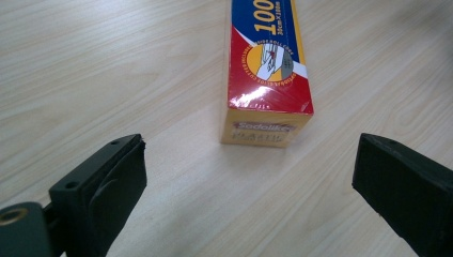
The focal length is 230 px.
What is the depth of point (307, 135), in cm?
19.1
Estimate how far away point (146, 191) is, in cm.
15.7
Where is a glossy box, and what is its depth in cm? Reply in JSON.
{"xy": [269, 96], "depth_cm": 14.0}
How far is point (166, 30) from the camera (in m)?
0.222
